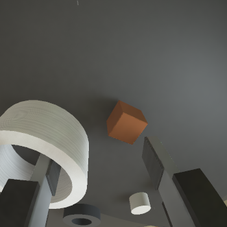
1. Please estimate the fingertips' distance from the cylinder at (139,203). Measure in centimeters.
Around 11.5 centimeters.
